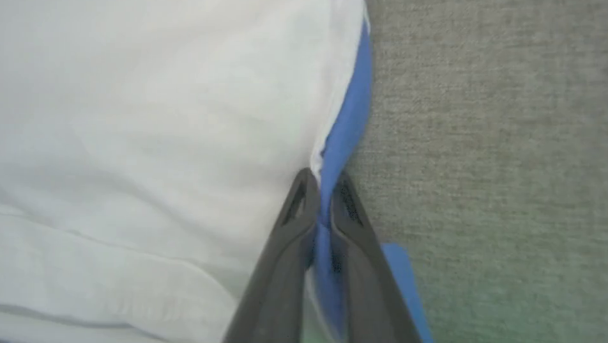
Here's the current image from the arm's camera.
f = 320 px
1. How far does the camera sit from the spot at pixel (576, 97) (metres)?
Roughly 0.079 m from the viewpoint.
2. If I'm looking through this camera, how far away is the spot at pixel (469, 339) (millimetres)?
Its depth is about 89 mm.
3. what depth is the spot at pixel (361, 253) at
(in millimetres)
Its depth is about 72 mm.
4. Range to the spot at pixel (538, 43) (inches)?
3.3 in from the camera.
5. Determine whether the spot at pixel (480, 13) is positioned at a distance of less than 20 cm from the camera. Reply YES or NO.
YES.
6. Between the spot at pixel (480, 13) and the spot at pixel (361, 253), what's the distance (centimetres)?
~7.9 cm
